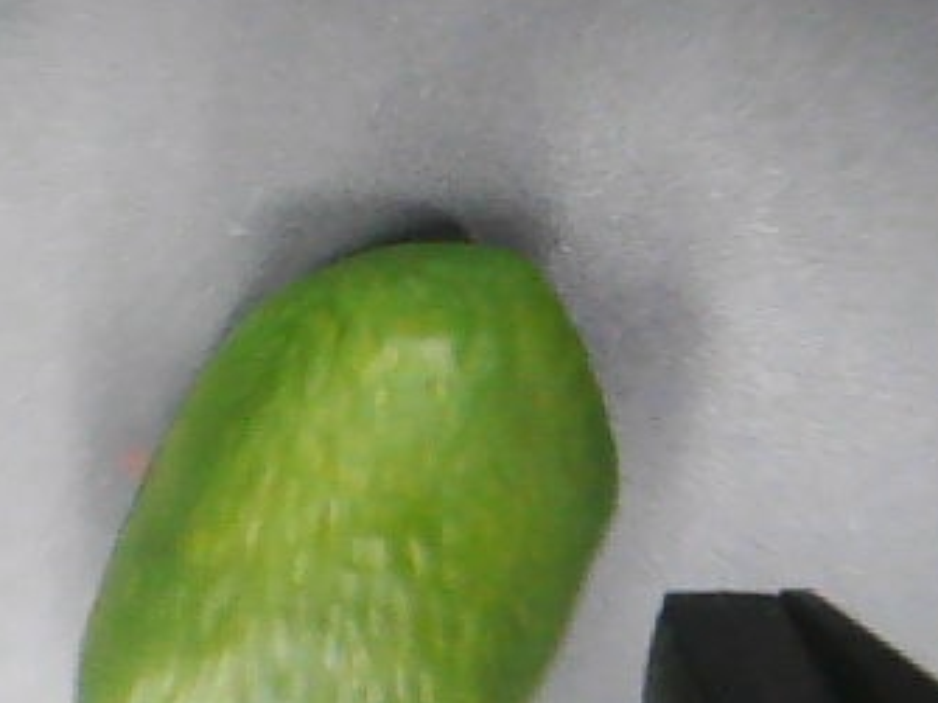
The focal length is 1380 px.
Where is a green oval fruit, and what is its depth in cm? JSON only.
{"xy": [368, 525], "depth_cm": 14.2}
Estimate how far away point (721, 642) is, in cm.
10.3
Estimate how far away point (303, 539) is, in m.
0.143
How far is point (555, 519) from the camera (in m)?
0.148
